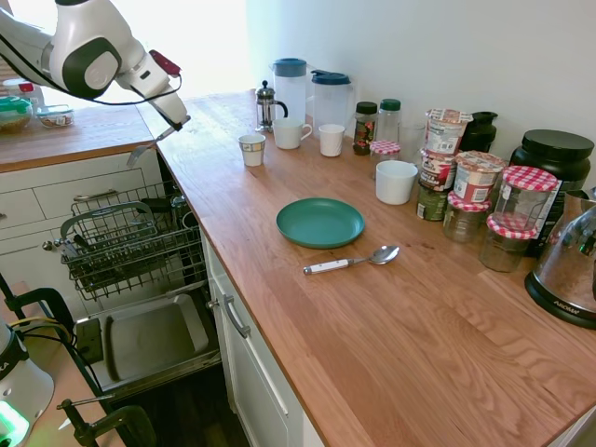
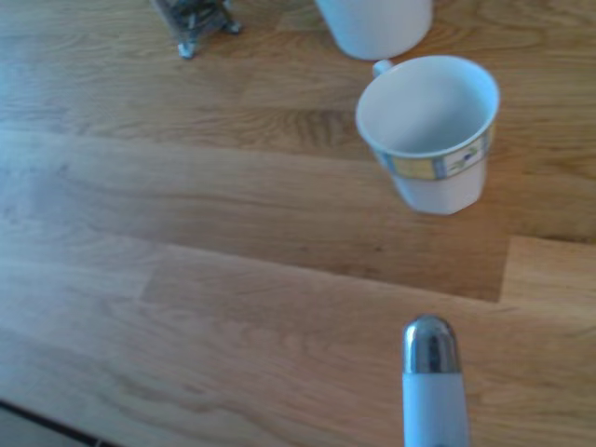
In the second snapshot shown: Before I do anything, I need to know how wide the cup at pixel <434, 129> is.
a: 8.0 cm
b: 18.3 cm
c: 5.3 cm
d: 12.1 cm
a
